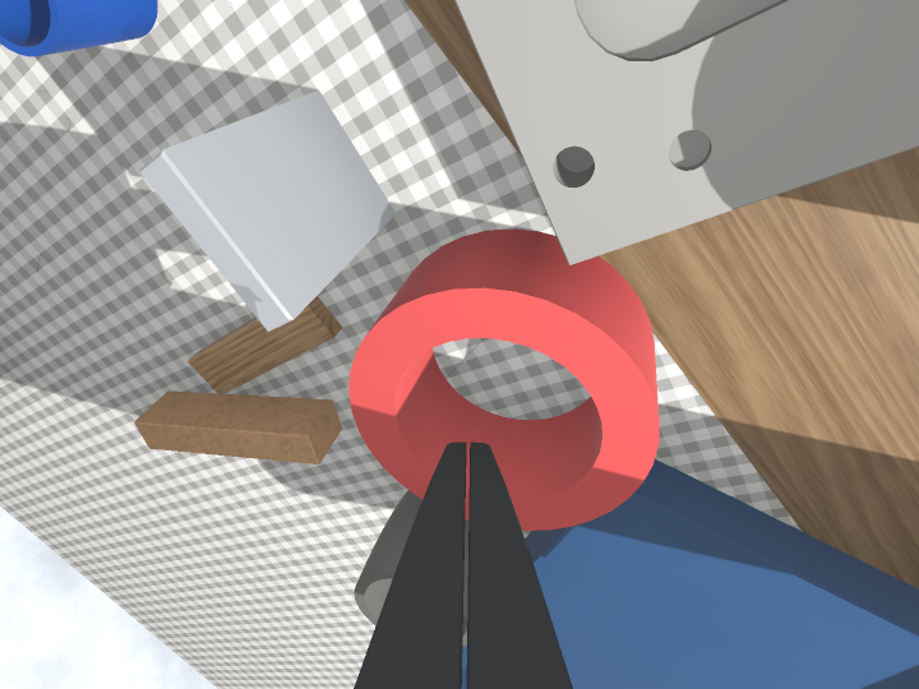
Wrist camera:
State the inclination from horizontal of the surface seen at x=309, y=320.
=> 1°
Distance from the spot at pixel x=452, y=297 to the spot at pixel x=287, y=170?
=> 2.5 in
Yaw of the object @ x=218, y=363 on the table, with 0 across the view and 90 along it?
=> 34°
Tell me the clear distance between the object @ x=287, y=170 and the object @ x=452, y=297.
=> 0.8 in
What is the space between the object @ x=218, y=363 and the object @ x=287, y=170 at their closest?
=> 1.9 in
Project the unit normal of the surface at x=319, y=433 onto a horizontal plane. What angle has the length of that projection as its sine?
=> 90°
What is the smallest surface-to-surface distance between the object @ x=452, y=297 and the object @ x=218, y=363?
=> 1.0 in
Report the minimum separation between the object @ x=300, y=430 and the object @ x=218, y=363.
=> 0.2 in
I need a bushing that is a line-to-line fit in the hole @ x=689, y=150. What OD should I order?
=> 0.4 in
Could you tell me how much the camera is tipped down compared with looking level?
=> 53°
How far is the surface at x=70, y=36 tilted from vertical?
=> 1°
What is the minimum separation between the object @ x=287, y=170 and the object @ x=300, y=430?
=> 4.1 in
